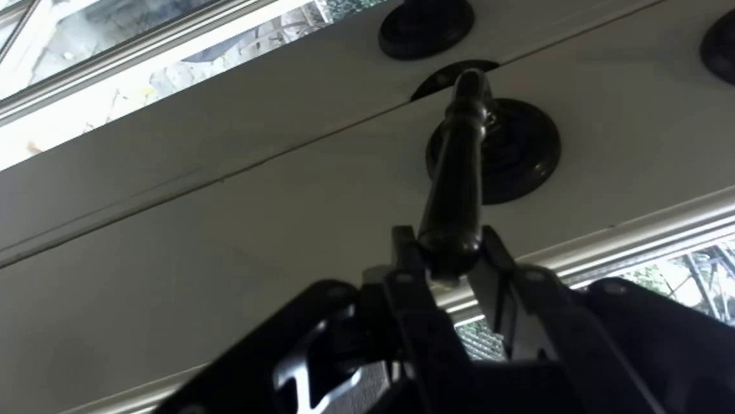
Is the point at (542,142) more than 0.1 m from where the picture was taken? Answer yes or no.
Yes
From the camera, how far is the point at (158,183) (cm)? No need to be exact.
Roughly 33 cm
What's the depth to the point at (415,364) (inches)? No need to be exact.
Roughly 3 in
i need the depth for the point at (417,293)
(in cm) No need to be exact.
Roughly 12 cm
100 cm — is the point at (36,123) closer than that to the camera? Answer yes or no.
Yes
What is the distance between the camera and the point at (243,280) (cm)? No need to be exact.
Roughly 26 cm
